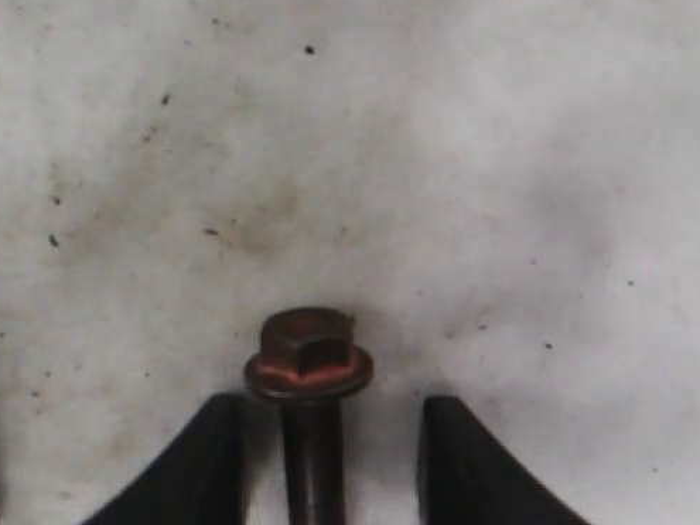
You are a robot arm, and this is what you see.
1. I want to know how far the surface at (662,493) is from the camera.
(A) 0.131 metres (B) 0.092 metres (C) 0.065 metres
(A)
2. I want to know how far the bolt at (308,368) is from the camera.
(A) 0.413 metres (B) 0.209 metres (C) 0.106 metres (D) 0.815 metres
(C)
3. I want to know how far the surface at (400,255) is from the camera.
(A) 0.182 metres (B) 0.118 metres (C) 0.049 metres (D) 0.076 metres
(B)
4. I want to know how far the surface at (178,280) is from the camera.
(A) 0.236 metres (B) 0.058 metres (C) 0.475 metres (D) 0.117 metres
(D)
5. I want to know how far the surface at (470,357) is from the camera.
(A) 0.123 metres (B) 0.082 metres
(A)
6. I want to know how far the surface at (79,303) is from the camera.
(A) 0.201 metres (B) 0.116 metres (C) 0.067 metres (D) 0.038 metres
(B)
